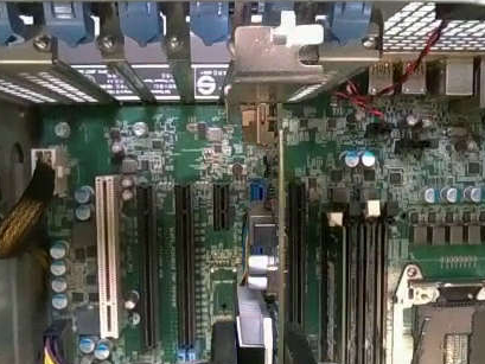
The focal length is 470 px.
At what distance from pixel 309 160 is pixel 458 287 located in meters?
0.11

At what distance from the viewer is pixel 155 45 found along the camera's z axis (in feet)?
0.47

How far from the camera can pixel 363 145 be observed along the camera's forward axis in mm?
263

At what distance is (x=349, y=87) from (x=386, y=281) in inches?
4.27

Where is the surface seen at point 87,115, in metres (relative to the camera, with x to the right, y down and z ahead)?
(-0.084, -0.036, 0.249)

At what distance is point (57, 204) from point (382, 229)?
0.587 ft

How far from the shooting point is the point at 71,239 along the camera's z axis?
24.9cm

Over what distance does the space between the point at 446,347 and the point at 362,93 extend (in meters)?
0.15

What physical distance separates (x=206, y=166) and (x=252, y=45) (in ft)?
0.42

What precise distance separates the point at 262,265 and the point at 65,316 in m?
0.15

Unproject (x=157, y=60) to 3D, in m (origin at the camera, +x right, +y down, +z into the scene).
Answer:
(-0.027, -0.039, 0.149)

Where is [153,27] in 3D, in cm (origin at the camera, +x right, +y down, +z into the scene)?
(-2.5, -4.4, 13.3)

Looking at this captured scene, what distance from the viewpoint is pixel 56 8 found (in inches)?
4.99

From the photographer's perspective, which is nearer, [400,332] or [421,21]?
[421,21]

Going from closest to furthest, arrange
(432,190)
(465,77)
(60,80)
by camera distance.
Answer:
1. (60,80)
2. (465,77)
3. (432,190)

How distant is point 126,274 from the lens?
0.829 feet

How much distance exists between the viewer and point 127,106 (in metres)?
0.25

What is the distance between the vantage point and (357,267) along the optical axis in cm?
26.2

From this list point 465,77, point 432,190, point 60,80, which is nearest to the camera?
point 60,80

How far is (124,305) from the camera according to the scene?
0.811 feet

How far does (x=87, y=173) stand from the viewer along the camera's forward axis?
250 millimetres

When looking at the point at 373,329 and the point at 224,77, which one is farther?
the point at 373,329

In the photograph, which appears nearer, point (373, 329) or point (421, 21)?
point (421, 21)
